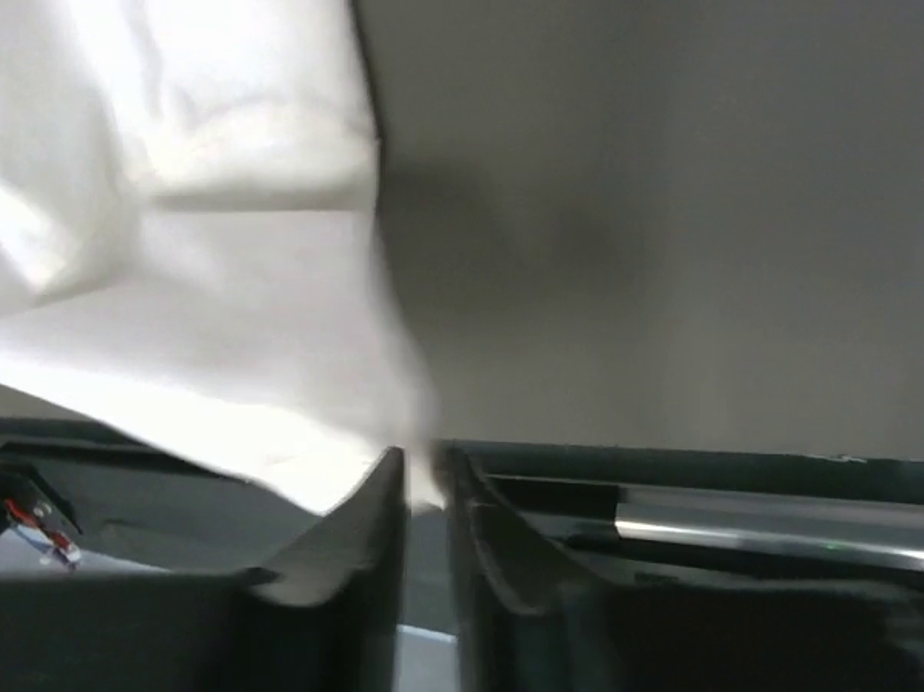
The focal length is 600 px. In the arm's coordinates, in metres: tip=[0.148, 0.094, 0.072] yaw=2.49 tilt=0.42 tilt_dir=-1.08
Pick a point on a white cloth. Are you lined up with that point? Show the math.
White cloth: pixel (168, 275)
Spot straight below the gripper: (506, 311)
Gap right in the picture: about -0.116 m
Gap up in the picture: about 0.001 m
Picture right, in the arm's axes = (cos(yaw), sin(yaw)) = (cos(2.49), sin(2.49)) = (-0.795, 0.606)
Picture up, in the arm's axes = (-sin(yaw), cos(yaw)) = (-0.606, -0.795)
Move = gap right * picture right + gap up * picture up = -0.116 * (-0.795, 0.606) + 0.001 * (-0.606, -0.795) = (0.092, -0.071) m
Goal = tip + move = (0.148, 0.094) + (0.092, -0.071) = (0.240, 0.023) m
Length of the move = sqrt(0.092^2 + (-0.071)^2) = 0.116 m
Lined up (within 0.02 m)? 0.116 >= 0.02, so no
